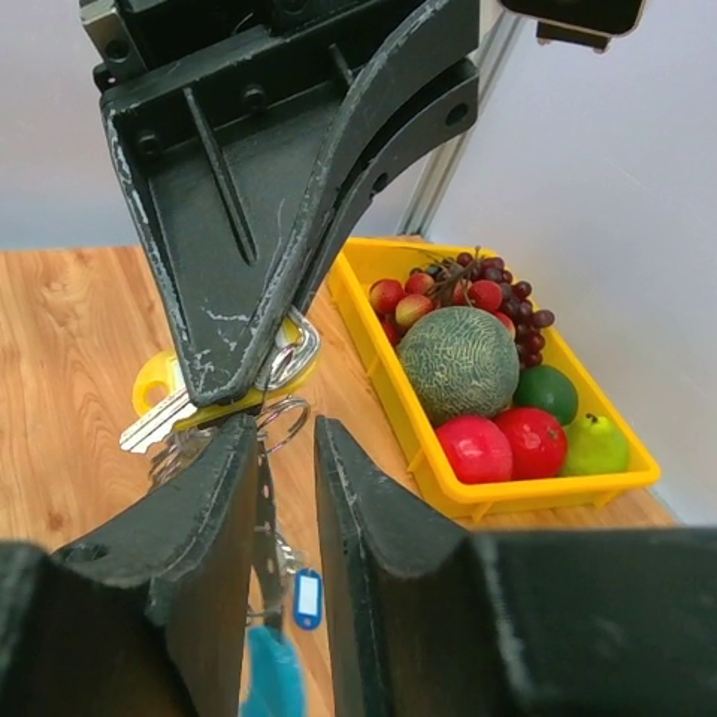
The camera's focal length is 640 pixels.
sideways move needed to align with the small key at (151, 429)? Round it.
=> 0.03 metres left.
